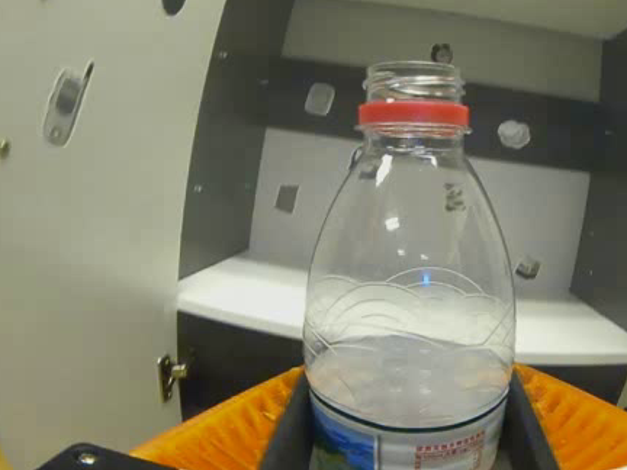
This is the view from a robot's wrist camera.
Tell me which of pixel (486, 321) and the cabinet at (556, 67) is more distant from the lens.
cabinet at (556, 67)
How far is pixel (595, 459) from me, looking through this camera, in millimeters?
81
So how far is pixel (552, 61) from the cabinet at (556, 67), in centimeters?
1.3
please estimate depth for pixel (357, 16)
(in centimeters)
64.0
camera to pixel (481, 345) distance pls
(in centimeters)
11.3
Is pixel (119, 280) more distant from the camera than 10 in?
Yes
